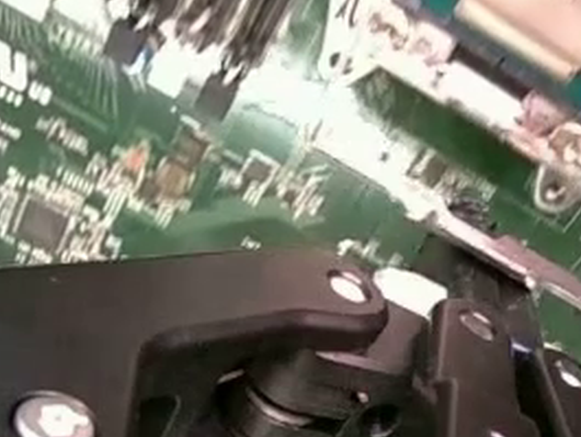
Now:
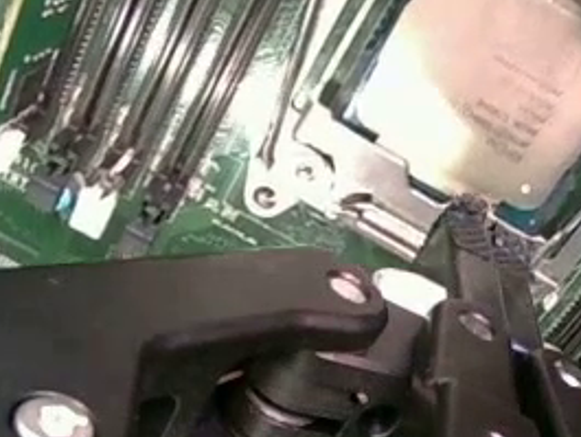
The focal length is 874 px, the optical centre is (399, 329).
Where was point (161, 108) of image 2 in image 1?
out of view
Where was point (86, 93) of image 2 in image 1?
out of view
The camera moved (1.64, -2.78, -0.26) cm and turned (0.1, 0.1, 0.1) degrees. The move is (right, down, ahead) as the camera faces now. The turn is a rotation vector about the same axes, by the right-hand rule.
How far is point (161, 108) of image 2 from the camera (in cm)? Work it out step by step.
Same point in image 1: out of view, so can't triangulate
Estimated depth ~ 17.8 cm
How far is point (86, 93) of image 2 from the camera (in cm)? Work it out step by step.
Same point in image 1: out of view, so can't triangulate
Estimated depth ~ 17.5 cm
